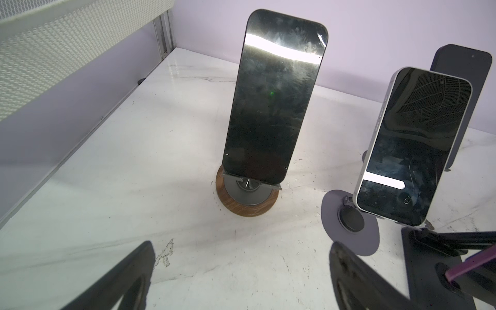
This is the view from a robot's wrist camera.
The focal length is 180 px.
1. Estimate the gripper-frame move that brings the fingertips to the black phone seen at 450,58. Report lengths in metres. No need to be exact.
Right by 0.27 m, then up by 0.09 m, then forward by 0.18 m.
2. How much lateral travel brings the tool tip in line with the wood-rimmed stand seen at 248,197? Report lengths in metres. No need to be exact.
Right by 0.01 m.
3. How far to go forward till I'm level with the wood-rimmed stand seen at 248,197? Report lengths in metres. No need to be exact.
0.13 m.
